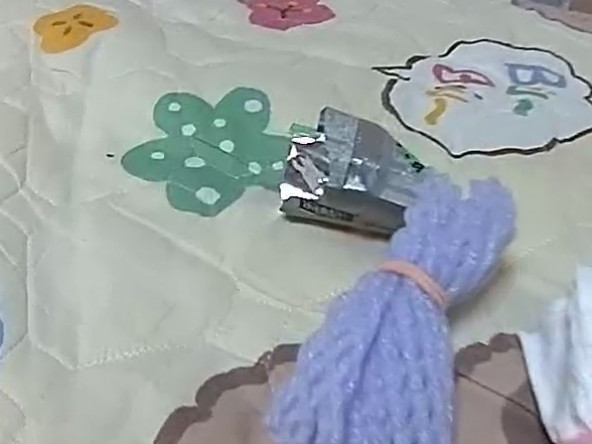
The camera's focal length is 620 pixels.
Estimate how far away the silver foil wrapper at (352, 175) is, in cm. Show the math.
Real span ~ 5.1 cm
Edges: (339, 229), (367, 120)
Span in the image = sqrt((367 - 339)**2 + (229 - 120)**2) = 113 px
Distance = focal length * real span / span in the image = 620 * 5.1 / 113 = 28.0 cm
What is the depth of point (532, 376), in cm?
21.8
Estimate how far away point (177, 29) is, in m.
0.406
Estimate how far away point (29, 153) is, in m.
0.302
